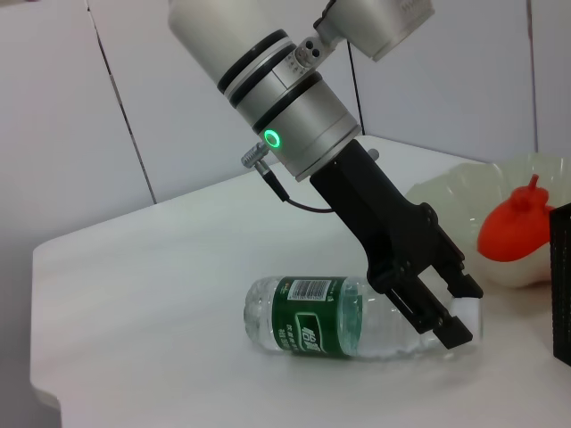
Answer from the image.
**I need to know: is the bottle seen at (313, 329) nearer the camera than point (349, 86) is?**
Yes

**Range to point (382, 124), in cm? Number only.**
95.2

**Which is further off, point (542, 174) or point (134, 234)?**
point (134, 234)

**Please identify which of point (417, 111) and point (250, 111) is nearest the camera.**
point (250, 111)

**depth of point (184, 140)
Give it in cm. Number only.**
90.0

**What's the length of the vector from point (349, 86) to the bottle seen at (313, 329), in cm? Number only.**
66.4

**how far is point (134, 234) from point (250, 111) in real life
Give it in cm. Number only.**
50.5

